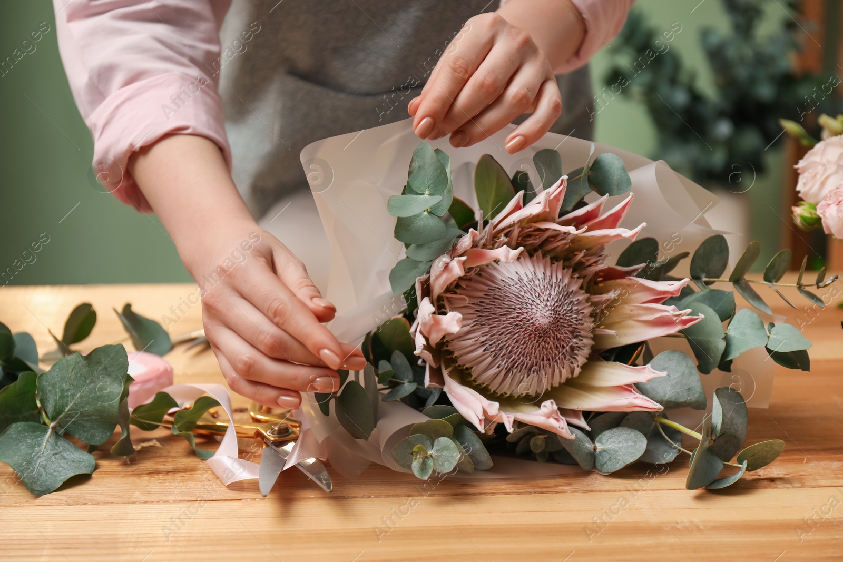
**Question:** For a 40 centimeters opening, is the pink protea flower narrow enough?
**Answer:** yes

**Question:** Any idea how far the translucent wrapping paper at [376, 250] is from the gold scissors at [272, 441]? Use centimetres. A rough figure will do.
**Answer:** 15

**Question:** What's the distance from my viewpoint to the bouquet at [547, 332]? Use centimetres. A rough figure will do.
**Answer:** 54

